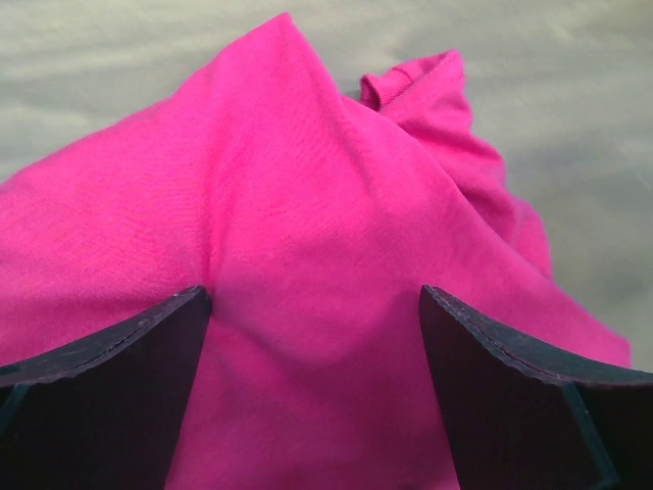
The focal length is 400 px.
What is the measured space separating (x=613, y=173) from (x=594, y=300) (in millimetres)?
72

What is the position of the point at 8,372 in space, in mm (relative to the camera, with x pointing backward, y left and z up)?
(-73, 59, -22)

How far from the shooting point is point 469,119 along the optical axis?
0.182m

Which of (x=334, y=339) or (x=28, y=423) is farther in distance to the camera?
(x=334, y=339)

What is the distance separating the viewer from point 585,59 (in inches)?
8.74

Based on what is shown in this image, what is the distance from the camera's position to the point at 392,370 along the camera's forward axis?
5.95 inches

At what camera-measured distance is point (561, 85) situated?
21.7cm

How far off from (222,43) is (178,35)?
19mm

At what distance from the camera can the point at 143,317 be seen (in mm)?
109

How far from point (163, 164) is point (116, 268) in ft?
0.133

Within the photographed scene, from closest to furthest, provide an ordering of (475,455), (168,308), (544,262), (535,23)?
(475,455), (168,308), (544,262), (535,23)

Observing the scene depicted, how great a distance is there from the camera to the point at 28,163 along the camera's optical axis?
156mm

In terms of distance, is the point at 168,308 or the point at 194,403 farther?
the point at 194,403

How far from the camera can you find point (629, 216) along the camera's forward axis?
21.7cm

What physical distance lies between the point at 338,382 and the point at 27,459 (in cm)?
9.9

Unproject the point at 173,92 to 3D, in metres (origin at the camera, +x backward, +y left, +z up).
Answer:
(-0.172, 0.067, 0.069)

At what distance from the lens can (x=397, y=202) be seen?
0.499ft
